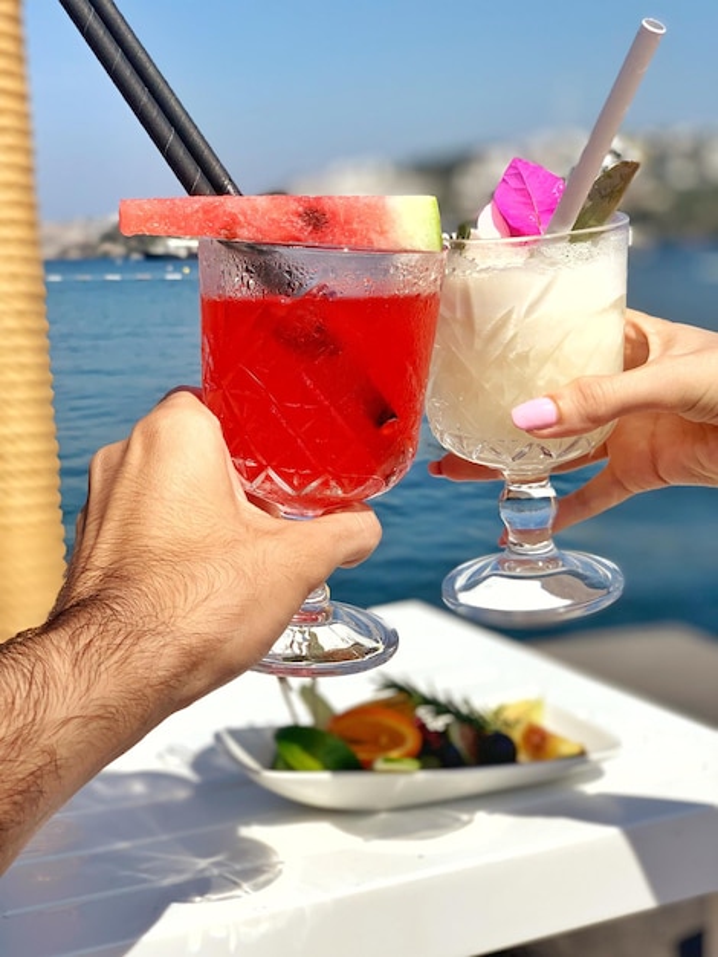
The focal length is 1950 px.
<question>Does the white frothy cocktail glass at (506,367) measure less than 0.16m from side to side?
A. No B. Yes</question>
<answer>B.</answer>
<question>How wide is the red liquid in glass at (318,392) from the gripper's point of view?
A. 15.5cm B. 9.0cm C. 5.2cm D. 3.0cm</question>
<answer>B.</answer>
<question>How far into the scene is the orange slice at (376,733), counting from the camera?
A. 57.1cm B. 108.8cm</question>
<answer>B.</answer>
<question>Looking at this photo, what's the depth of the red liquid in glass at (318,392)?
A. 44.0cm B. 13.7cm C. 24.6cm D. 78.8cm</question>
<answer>D.</answer>
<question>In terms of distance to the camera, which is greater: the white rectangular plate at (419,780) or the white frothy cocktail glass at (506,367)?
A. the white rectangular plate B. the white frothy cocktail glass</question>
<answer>A.</answer>
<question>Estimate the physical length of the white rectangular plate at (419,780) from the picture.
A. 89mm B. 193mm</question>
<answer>B.</answer>
